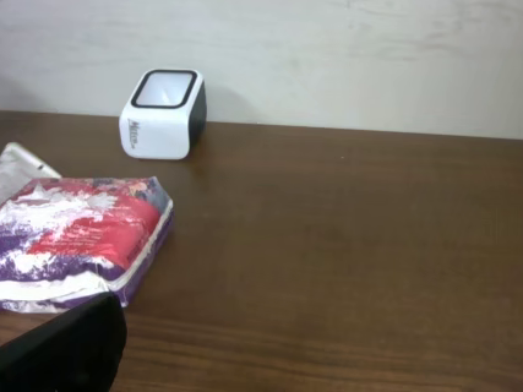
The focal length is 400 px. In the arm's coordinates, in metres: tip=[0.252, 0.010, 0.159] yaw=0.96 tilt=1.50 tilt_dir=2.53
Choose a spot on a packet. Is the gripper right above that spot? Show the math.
Packet: at (55, 239)
Going straight down, the gripper lands: below the picture
Gap right in the picture ≈ -0.192 m
Gap up in the picture ≈ 0.159 m
Picture right, in the arm's axes = (cos(yaw), sin(yaw)) = (cos(0.96), sin(0.96)) = (0.574, 0.819)
Picture up, in the arm's axes = (-sin(yaw), cos(yaw)) = (-0.819, 0.574)
Move = gap right × picture right + gap up × picture up = -0.192 × (0.574, 0.819) + 0.159 × (-0.819, 0.574) = (-0.240, -0.066) m
Target = tip + move = (0.252, 0.010) + (-0.240, -0.066) = (0.012, -0.056) m
Distance to move = √((-0.240)² + (-0.066)²) = 0.249 m
Lined up (within 0.02 m)? 0.249 ≥ 0.02, so no
